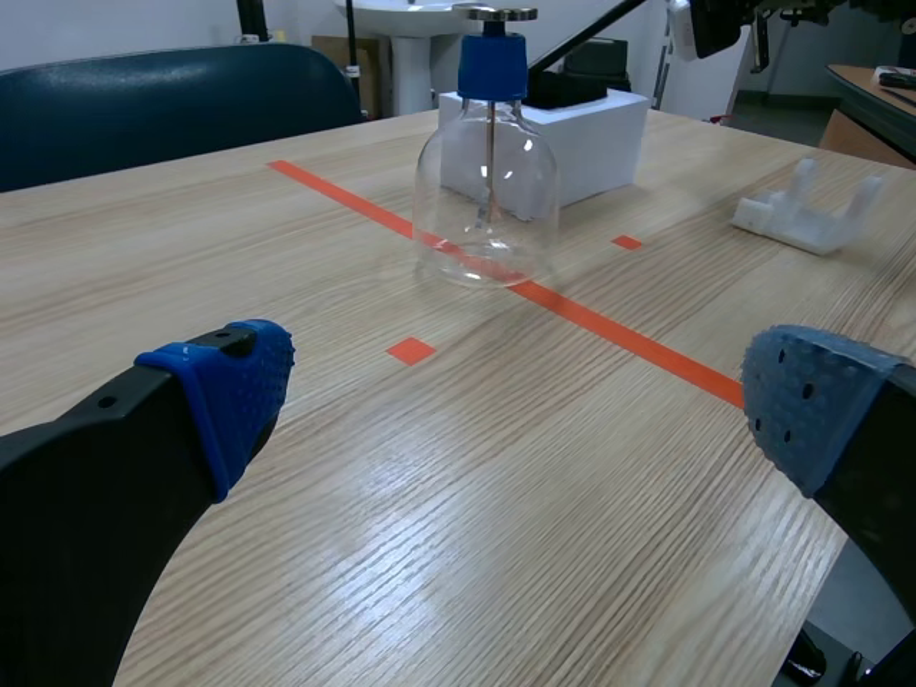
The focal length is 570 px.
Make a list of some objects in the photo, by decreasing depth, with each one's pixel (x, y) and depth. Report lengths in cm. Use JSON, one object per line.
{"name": "cardboard box", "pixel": [368, 50], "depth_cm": 237.0}
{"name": "dark green chair", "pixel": [59, 122], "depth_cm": 53.7}
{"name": "white box", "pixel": [596, 146], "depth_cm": 47.4}
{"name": "white plastic bracket", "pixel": [783, 216], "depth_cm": 43.9}
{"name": "clear glass bottle", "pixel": [485, 212], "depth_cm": 31.8}

